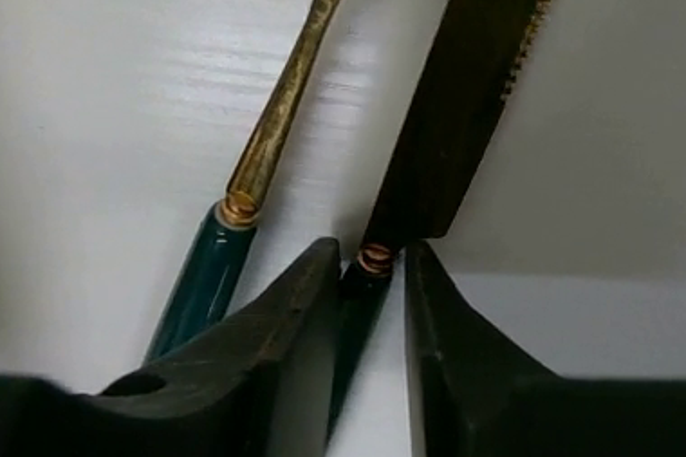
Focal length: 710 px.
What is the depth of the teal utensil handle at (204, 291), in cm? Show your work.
True span ~ 1.2 cm
Edges: (177, 280), (228, 301)
Span in the image = sqrt((228 - 177)**2 + (301 - 280)**2) = 55 px
Depth = focal length * true span / span in the image = 710 * 1.2 / 55 = 15.5 cm
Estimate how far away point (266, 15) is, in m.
0.128
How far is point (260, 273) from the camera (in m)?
0.161
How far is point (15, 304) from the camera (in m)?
0.184
